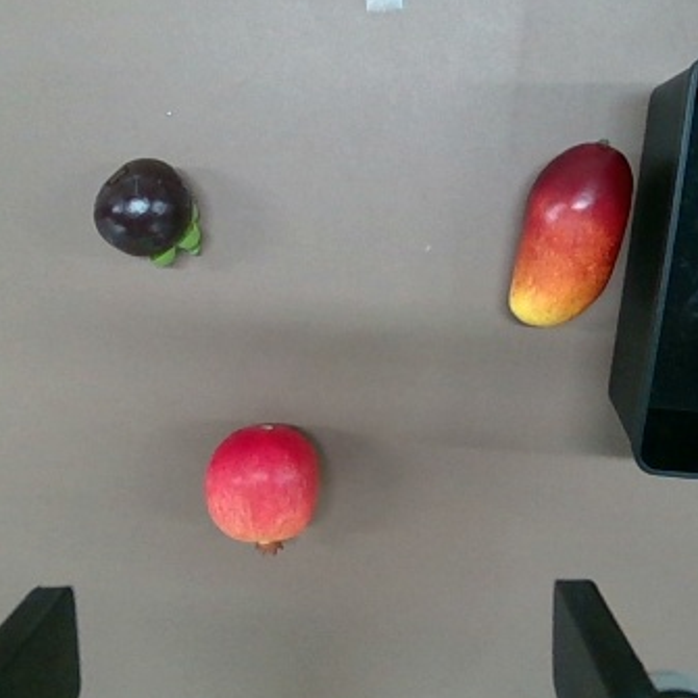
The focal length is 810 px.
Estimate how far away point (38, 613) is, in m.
0.136
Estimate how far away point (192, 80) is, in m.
0.530
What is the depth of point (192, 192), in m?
0.545
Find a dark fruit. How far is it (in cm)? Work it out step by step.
Pixel: (144, 203)
Edge pixels: (105, 236), (191, 193)
Apparent span = √((191 - 105)² + (236 - 193)²) = 96 px
Real span ≈ 5.9 cm
Depth = focal length · real span / apparent span = 810 · 5.9 / 96 = 49.8 cm
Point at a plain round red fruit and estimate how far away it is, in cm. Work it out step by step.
Pixel: (265, 465)
Edge pixels: (261, 424), (261, 551)
Apparent span = 551 - 424 = 127 px
Real span ≈ 8.4 cm
Depth = focal length · real span / apparent span = 810 · 8.4 / 127 = 53.6 cm
